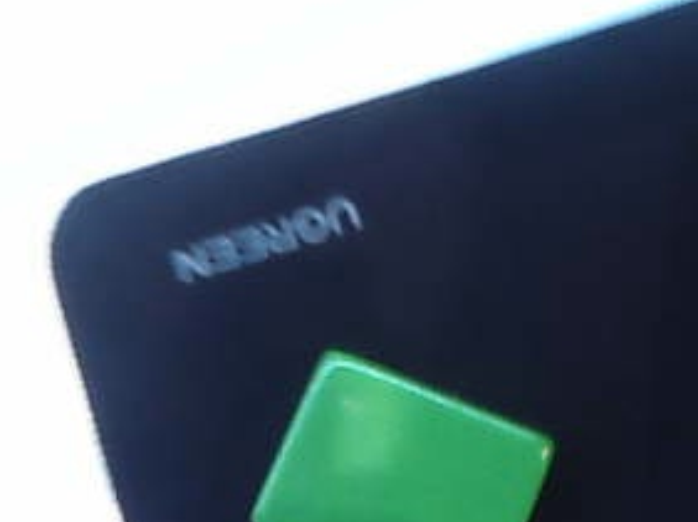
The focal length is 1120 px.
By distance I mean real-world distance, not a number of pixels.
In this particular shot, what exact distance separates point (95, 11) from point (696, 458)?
5.92 inches

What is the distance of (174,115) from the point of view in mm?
234

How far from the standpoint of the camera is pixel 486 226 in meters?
0.22

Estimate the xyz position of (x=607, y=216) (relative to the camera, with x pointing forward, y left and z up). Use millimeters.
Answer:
(218, -51, 9)

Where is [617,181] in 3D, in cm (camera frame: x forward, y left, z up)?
(21.9, -5.3, 1.6)

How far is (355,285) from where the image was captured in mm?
223

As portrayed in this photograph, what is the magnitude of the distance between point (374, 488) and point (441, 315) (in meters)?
0.04

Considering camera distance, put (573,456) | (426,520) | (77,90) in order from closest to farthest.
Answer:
(426,520), (573,456), (77,90)

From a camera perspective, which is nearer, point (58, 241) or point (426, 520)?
point (426, 520)

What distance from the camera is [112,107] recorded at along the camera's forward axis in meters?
0.24

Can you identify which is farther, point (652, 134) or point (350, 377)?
point (652, 134)

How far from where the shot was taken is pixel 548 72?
0.22m

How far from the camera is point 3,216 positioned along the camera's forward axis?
0.772ft

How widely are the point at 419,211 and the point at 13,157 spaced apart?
3.20 inches

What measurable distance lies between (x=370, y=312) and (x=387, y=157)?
3.1cm

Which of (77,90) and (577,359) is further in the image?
(77,90)

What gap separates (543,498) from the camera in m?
0.21

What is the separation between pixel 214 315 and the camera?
0.23 m

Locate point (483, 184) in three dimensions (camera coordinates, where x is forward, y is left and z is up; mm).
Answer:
(222, -27, 15)

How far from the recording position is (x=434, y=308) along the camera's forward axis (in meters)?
0.22

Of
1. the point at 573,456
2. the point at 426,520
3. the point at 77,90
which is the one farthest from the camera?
the point at 77,90

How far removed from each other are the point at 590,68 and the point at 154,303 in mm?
98
